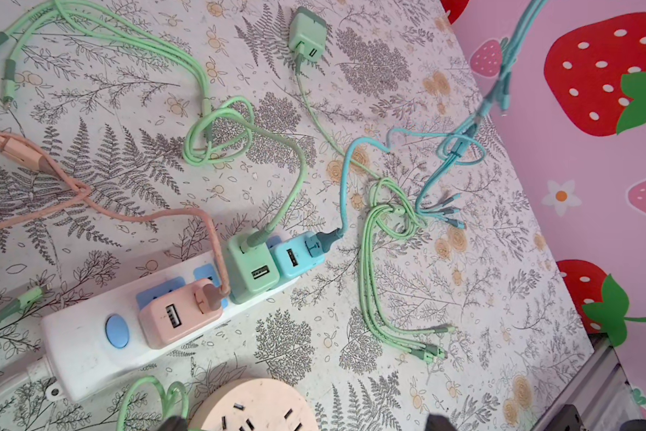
Operator: Is it untrue that the white power strip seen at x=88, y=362 is not right of the plug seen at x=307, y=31?
Robot: no
Operator: If a flashlight at the white power strip were aimed straight at the plug, which way across the photo would its beam point, right or left?
Robot: right
Operator: Relative to the plug, does the white power strip belong to the background or the foreground of the shot?
Robot: the foreground
